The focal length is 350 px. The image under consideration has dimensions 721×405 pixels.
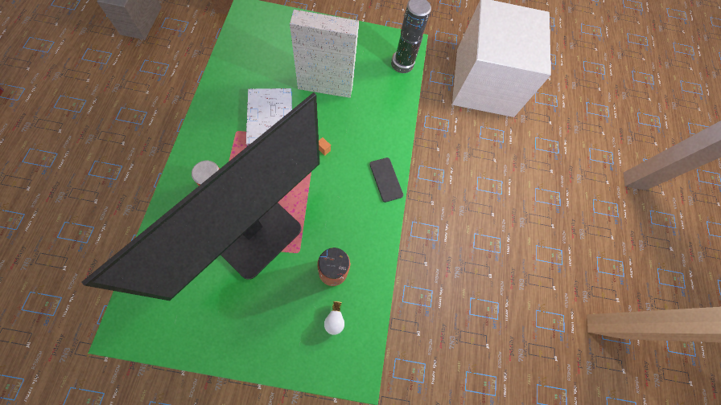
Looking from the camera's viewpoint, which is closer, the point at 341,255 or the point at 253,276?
the point at 341,255

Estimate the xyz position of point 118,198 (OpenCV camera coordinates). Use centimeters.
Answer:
(-113.6, -2.1, 164.7)

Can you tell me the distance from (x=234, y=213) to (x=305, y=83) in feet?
1.925

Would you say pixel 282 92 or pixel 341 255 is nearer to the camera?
pixel 341 255

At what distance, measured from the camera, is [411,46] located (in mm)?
1162

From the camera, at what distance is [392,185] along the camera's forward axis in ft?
3.670

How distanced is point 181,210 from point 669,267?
2221 millimetres

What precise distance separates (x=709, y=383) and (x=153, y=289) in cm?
228.3

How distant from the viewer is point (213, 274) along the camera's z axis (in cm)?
98.7

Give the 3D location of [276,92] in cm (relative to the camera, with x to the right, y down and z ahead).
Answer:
(-28.5, -37.5, 118.8)

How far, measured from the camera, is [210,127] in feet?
3.747

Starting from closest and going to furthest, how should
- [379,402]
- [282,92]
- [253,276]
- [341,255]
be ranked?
[341,255]
[253,276]
[282,92]
[379,402]

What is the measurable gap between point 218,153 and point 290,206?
0.958 feet

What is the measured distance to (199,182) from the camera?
0.961 m

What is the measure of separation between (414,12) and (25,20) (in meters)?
2.246

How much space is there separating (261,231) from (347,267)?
1.015ft

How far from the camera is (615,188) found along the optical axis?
1898 millimetres

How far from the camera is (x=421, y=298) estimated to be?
1609mm

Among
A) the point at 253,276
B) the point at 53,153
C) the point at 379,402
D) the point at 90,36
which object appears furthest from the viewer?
the point at 90,36

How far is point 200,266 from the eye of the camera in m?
0.854

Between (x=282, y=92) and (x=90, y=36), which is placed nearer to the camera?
(x=282, y=92)

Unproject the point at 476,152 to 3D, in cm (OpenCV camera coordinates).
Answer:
(63.0, -27.3, 190.0)

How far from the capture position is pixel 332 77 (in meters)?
1.140
